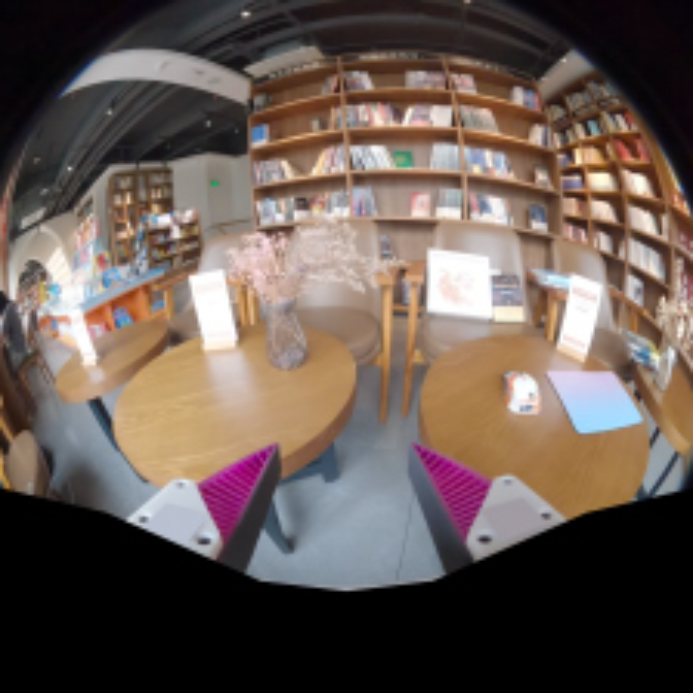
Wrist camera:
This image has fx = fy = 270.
point [314, 372]-the white sign @ [211, 304] closer to camera: Point [314, 372].
point [196, 171] to the white sign @ [211, 304] straight line: 5714 millimeters.
3D distance between point [360, 546] and point [341, 298]: 1006 millimeters.
real distance point [314, 555] to point [385, 351]: 758 millimeters.
point-to-point distance point [314, 372]–point [351, 431]: 637 millimeters.
point [360, 546] depth estimate: 648 millimeters.
range to point [196, 171]: 4117 millimeters.
point [314, 555] z distance from camera: 619 millimeters.
